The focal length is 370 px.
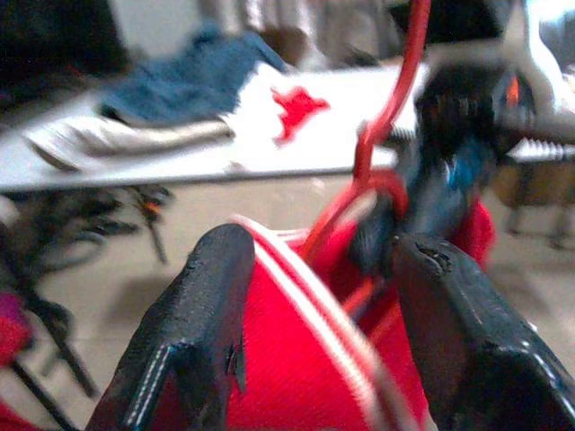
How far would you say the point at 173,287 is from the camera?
6.9cm

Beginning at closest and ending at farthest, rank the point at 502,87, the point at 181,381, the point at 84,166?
the point at 181,381 → the point at 502,87 → the point at 84,166

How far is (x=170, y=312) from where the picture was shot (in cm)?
6.2

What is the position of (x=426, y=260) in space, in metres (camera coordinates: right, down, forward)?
(0.029, 0.009, 0.077)

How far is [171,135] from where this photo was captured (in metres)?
0.667

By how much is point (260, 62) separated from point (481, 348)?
0.908 meters

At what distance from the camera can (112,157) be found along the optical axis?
0.656 meters

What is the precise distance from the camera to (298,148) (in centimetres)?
68.4

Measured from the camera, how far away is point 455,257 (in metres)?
0.076

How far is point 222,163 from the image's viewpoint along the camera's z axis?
0.652 m

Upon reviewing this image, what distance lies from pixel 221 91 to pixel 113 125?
9.19 inches

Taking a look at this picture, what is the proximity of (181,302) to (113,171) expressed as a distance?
25.28 inches

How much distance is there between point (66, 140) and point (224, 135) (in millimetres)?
274

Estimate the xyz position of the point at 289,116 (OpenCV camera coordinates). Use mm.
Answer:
(-3, -217, 776)

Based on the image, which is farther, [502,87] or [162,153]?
[162,153]

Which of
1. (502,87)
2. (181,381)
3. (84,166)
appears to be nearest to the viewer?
(181,381)

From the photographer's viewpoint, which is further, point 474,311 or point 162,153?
point 162,153

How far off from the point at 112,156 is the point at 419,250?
0.682m

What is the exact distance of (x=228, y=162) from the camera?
65.2cm

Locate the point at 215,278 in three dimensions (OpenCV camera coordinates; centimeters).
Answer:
(-1.4, 1.2, 6.9)

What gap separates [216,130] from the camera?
0.682m

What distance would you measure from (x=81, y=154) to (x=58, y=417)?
2.137 feet
